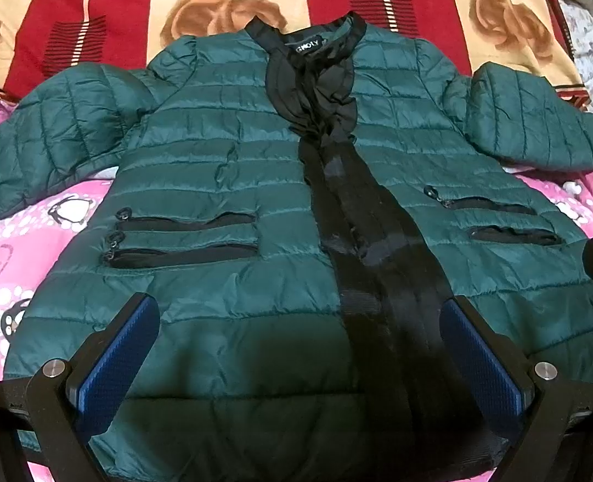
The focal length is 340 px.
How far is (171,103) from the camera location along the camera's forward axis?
362mm

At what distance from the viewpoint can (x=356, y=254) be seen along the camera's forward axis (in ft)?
0.69

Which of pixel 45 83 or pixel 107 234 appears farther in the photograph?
pixel 45 83

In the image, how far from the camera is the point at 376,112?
0.40m

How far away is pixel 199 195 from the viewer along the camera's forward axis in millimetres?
270

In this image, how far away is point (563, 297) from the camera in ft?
0.59

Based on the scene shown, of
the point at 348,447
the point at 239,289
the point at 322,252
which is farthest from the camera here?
the point at 322,252

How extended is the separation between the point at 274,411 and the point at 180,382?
0.04m

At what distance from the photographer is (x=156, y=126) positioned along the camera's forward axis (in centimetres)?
34.3

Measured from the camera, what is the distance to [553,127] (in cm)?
36.3

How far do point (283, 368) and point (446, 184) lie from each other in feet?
0.78

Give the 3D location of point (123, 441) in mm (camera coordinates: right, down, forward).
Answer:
(-81, 96, 124)

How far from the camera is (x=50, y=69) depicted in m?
0.40

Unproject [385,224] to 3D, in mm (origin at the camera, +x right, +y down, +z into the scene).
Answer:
(62, -11, 230)

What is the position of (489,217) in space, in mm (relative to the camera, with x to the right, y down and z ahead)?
(162, -16, 251)

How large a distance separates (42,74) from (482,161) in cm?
67.5

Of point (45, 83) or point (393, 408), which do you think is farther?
point (45, 83)

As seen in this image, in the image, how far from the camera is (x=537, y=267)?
0.657 feet

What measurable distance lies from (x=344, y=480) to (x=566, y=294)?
0.19 meters

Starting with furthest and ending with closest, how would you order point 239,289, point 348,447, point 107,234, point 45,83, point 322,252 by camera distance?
point 45,83 → point 107,234 → point 322,252 → point 239,289 → point 348,447

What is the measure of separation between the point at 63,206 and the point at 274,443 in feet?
0.99

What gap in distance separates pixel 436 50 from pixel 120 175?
47.6cm

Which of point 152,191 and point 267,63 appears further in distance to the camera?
point 267,63
